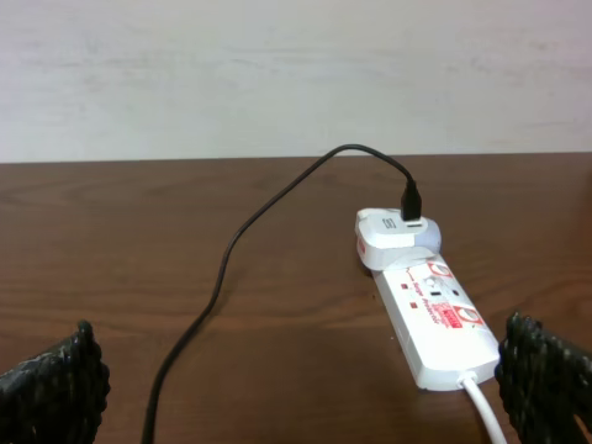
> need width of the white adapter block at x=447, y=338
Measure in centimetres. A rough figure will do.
6
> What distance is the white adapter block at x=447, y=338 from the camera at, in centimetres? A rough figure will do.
28
